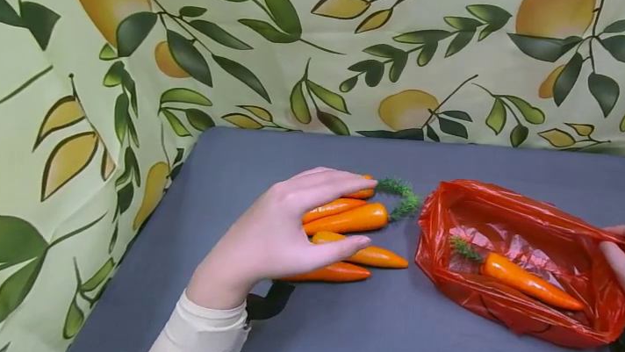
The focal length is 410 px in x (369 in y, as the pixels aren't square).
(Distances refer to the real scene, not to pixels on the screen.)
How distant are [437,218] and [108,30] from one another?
1.721 ft

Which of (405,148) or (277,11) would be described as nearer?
(277,11)

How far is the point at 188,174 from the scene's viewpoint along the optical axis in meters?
0.801

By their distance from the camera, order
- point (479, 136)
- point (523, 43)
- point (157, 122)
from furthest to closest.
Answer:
point (479, 136), point (157, 122), point (523, 43)

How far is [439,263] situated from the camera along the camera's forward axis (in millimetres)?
555

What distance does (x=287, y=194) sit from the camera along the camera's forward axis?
412mm

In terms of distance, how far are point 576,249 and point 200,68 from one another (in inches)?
27.51

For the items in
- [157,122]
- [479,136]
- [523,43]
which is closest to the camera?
[523,43]

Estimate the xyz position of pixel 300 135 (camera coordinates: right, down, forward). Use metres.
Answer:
(-0.023, -0.091, 0.842)

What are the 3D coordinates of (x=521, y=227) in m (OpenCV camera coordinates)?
(0.331, 0.095, 0.606)

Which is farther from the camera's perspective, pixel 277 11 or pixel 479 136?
pixel 479 136

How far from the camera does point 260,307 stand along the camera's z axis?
0.484m

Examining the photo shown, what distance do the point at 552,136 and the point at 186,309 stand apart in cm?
66.3

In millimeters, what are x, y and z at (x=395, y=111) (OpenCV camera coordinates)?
(150, -129, 721)

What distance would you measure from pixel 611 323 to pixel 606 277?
0.069 meters

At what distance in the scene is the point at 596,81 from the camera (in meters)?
0.560

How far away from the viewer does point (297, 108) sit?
765 mm

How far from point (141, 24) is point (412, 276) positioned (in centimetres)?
57.3

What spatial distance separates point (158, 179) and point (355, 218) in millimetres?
304

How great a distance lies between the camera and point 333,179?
43.1 centimetres

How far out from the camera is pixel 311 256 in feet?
1.352

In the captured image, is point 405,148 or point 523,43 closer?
point 523,43

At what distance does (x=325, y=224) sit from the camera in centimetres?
65.0
